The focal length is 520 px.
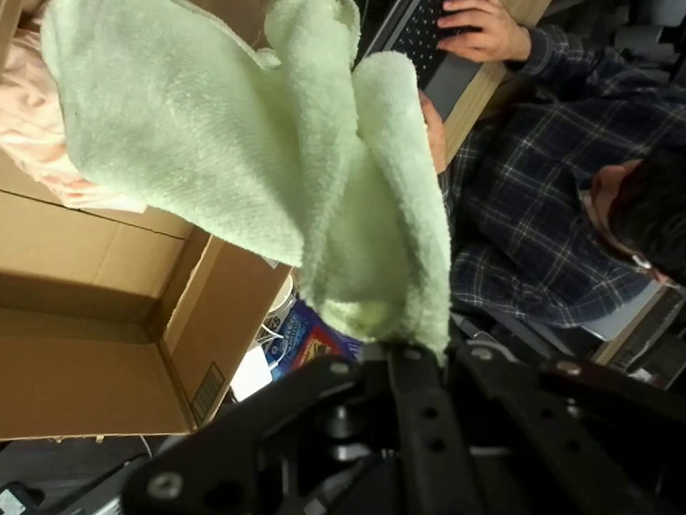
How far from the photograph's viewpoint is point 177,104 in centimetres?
16.1

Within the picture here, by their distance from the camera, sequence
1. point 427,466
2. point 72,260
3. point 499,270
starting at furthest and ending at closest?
1. point 499,270
2. point 72,260
3. point 427,466

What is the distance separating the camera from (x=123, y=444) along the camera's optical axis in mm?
1951

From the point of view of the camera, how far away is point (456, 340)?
0.14 meters

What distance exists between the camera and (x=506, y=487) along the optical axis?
0.09 m

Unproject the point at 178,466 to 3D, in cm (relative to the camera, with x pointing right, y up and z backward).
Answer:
(-2.8, -3.6, -8.8)

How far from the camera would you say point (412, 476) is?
0.08m

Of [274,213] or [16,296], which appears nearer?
[274,213]

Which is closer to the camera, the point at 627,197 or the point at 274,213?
the point at 274,213

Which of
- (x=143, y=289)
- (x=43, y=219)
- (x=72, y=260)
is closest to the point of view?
(x=43, y=219)

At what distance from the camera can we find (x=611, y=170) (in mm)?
827

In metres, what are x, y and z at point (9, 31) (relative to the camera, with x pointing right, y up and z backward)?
(-0.263, 0.178, -0.404)

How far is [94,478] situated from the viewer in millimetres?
1956

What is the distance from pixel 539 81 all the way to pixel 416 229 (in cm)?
105.0

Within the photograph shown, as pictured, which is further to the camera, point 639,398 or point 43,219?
point 43,219

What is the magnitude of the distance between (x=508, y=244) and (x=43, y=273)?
80.3 cm

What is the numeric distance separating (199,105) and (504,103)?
1.06 m

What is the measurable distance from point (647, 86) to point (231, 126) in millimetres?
1037

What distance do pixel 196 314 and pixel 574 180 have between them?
27.70 inches

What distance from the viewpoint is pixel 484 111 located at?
1092mm

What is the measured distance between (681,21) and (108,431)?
69.62 inches

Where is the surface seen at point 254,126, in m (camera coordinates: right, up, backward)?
(-0.027, 0.040, -0.160)

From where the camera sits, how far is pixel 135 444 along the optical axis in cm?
198.4
